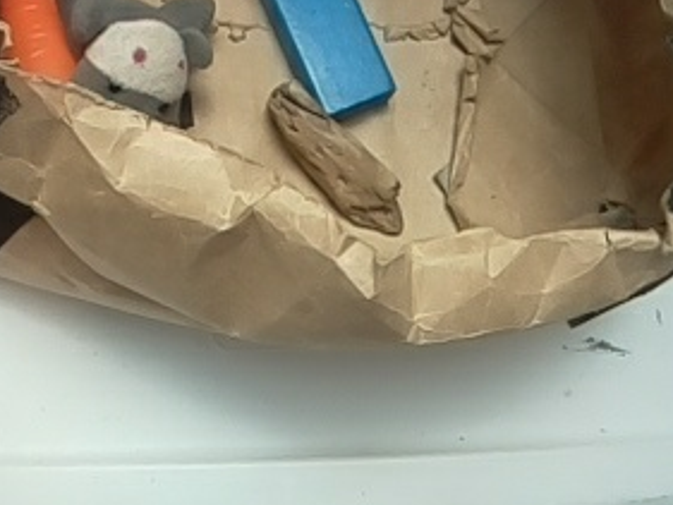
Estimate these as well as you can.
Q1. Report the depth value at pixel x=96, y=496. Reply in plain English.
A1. The camera is separated from pixel x=96, y=496 by 271 mm.

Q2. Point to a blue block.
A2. x=324, y=27

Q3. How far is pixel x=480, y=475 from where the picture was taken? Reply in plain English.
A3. From the lens, pixel x=480, y=475 is about 294 mm away.

